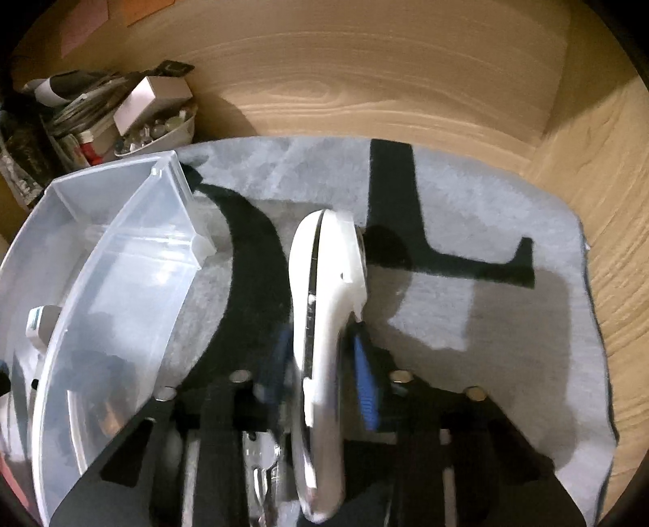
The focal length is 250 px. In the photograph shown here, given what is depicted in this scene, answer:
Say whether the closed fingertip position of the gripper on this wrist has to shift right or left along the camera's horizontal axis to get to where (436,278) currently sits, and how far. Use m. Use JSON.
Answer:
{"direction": "right", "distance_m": 0.072}

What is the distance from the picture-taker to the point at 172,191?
0.348 ft

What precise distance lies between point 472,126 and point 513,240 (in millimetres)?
149

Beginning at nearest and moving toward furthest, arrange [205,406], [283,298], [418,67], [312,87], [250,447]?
[205,406], [250,447], [283,298], [418,67], [312,87]

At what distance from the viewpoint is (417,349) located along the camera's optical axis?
0.392 feet

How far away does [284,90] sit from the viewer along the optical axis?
0.224 meters

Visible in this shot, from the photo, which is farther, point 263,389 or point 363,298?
point 363,298

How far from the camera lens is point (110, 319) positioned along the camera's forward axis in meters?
0.127

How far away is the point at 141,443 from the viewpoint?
4.5 cm

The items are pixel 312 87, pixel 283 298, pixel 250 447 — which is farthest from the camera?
pixel 312 87

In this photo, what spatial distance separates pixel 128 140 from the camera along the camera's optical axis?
19.3 centimetres

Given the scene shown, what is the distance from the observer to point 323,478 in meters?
0.064

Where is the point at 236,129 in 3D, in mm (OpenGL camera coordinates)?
(-102, 176, -268)

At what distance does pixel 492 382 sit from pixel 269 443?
0.121m

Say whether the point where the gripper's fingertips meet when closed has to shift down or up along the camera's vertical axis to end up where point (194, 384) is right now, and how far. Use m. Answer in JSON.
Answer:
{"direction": "down", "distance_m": 0.024}

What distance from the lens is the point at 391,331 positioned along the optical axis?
0.413 feet

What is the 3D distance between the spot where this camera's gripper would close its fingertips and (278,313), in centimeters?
2.6

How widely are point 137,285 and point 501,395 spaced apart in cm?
23.9

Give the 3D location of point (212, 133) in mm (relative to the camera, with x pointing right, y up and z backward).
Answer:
(-137, 178, -272)

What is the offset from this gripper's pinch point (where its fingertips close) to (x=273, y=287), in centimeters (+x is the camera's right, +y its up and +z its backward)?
(-2.6, 2.6, -1.3)

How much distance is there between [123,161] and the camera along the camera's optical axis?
98 millimetres

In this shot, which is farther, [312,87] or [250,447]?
[312,87]

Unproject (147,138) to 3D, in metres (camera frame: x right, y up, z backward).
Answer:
(-0.176, 0.136, -0.188)

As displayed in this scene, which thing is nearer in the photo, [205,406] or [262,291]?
[205,406]

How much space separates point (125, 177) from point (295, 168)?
136 mm

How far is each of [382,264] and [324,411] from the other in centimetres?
9.7

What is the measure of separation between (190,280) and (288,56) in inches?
9.38
